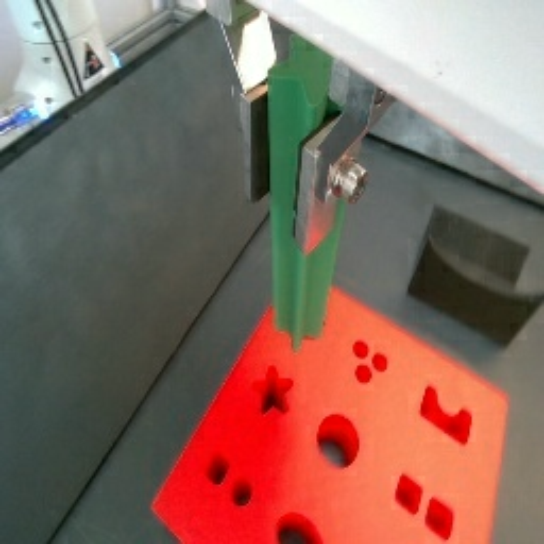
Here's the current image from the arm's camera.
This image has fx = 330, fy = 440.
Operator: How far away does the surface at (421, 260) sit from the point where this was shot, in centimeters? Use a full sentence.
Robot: The estimated depth of the surface at (421, 260) from the camera is 38.8 cm.
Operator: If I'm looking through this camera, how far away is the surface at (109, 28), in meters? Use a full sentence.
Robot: In this image, the depth of the surface at (109, 28) is roughly 0.839 m.
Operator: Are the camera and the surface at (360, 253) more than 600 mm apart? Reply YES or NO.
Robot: NO
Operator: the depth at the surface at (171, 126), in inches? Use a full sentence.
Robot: The distance from the camera to the surface at (171, 126) is 15.7 in.
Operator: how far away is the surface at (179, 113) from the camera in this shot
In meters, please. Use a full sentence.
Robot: The distance between the lens and the surface at (179, 113) is 0.406 m.
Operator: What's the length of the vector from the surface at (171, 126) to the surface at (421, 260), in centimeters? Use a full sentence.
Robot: The direct distance between the surface at (171, 126) and the surface at (421, 260) works out to 32.0 cm.
